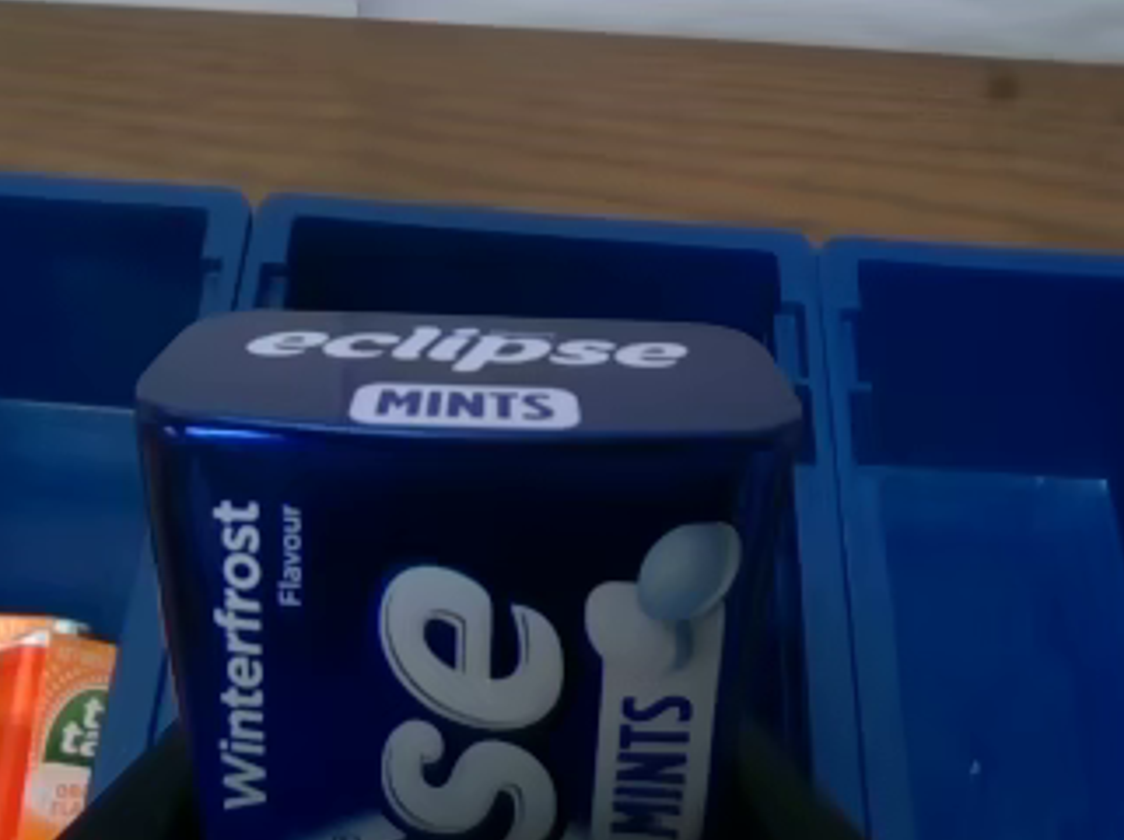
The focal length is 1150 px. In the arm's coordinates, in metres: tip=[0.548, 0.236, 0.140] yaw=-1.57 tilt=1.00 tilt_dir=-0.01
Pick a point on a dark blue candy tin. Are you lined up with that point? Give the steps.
Dark blue candy tin: pixel (467, 530)
Spot straight below the gripper: (490, 716)
Offset right in the image ≈ -0.002 m
Offset up in the image ≈ 0.000 m
Image right, in the arm's axes = (cos(yaw), sin(yaw)) = (cos(-1.57), sin(-1.57)) = (0.001, -1.000)
Image up, in the arm's axes = (-sin(yaw), cos(yaw)) = (1.000, 0.001)
Move = offset right * image right + offset up * image up = -0.002 * (0.001, -1.000) + 0.000 * (1.000, 0.001) = (0.000, 0.002) m
Goal = tip + move = (0.548, 0.236) + (0.000, 0.002) = (0.548, 0.238) m
Distance to move = sqrt(0.000^2 + 0.002^2) = 0.002 m
Lined up (within 0.02 m)? 0.002 < 0.02, so yes
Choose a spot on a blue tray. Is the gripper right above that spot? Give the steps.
Blue tray: pixel (1111, 281)
Spot straight below the gripper: (490, 716)
Offset right in the image ≈ 0.111 m
Offset up in the image ≈ 0.094 m
Image right, in the arm's axes = (cos(yaw), sin(yaw)) = (cos(-1.57), sin(-1.57)) = (0.001, -1.000)
Image up, in the arm's axes = (-sin(yaw), cos(yaw)) = (1.000, 0.001)
Move = offset right * image right + offset up * image up = 0.111 * (0.001, -1.000) + 0.094 * (1.000, 0.001) = (0.094, -0.111) m
Goal = tip + move = (0.548, 0.236) + (0.094, -0.111) = (0.642, 0.125) m
Distance to move = sqrt(0.094^2 + (-0.111)^2) = 0.145 m
Lined up (within 0.02 m)? 0.145 >= 0.02, so no
